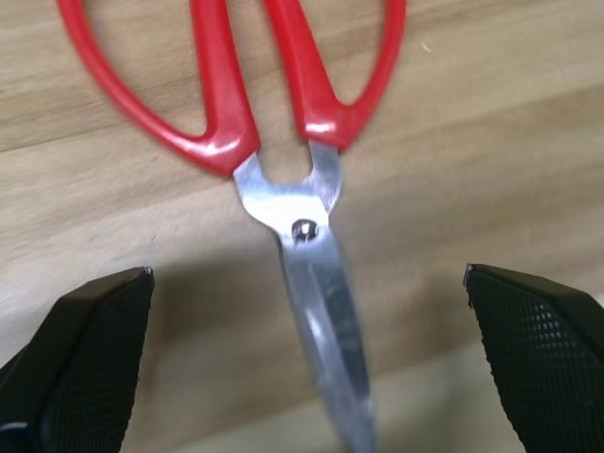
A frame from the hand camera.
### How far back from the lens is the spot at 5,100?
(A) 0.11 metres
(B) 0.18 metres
A

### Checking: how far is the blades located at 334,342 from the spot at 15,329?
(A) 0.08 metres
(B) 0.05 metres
A

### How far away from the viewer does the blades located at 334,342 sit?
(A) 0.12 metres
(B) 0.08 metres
A

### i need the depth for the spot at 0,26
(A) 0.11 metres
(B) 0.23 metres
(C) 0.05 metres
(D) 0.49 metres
A

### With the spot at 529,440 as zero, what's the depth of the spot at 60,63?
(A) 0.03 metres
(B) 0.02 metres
A

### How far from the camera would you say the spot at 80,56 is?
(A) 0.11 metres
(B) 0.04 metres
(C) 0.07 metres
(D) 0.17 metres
A

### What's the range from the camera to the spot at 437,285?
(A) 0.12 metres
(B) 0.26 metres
A

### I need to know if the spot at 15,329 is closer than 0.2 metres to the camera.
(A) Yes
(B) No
A

